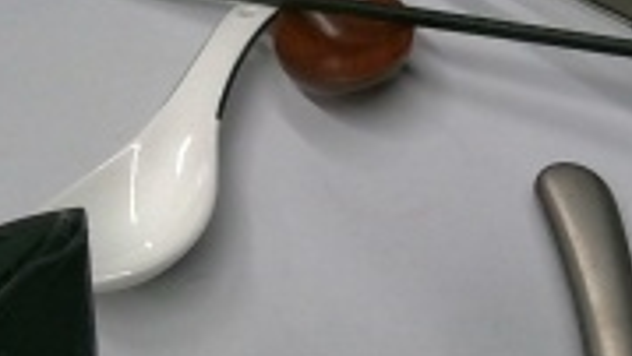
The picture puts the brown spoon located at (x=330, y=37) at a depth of twenty-three centimetres.
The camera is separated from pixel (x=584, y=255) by seventeen centimetres.
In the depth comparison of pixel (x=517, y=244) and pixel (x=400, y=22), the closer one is pixel (x=517, y=244).
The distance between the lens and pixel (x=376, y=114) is twenty-two centimetres.
